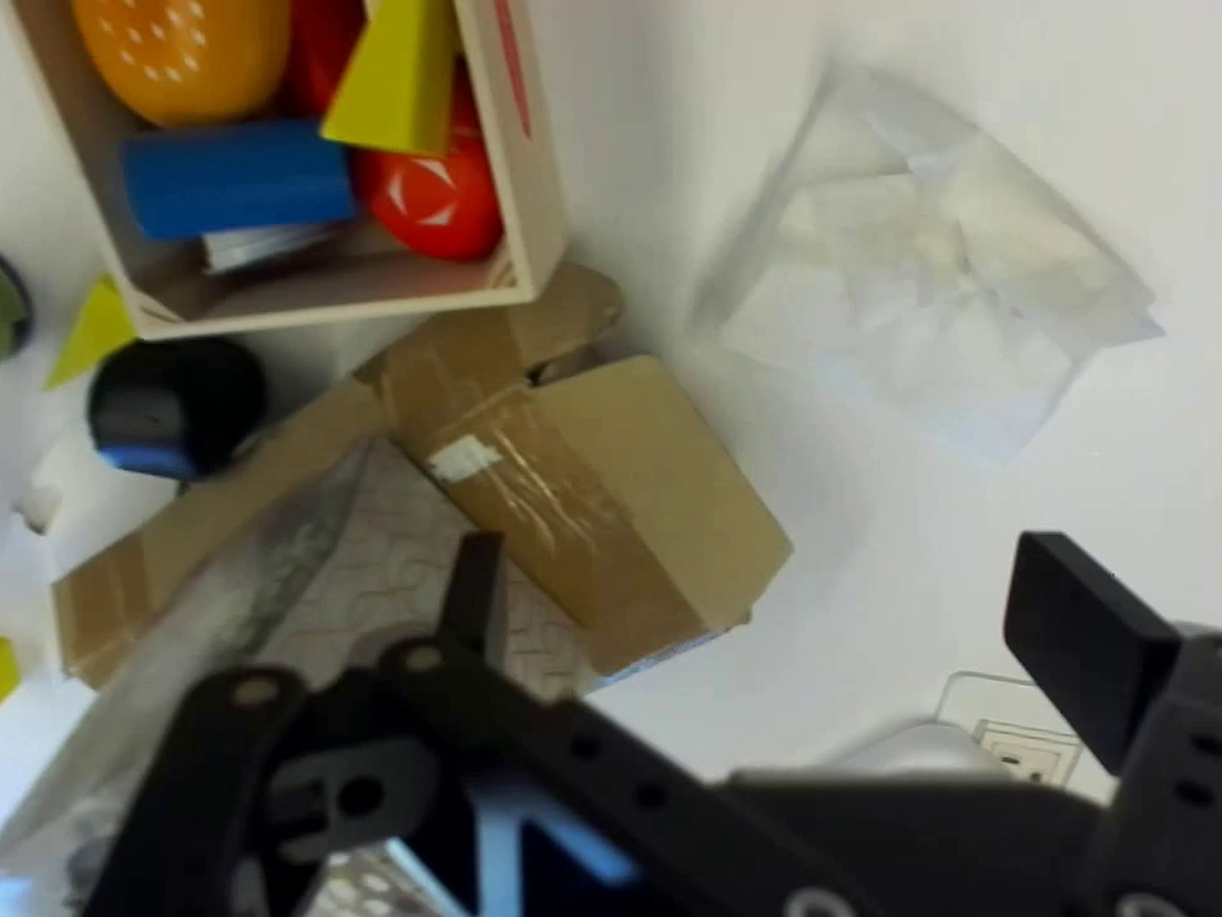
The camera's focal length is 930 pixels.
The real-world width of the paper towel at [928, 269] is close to 3.3 in.
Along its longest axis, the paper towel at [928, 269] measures 4.8 in.
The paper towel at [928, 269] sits 11.9 in from the camera.
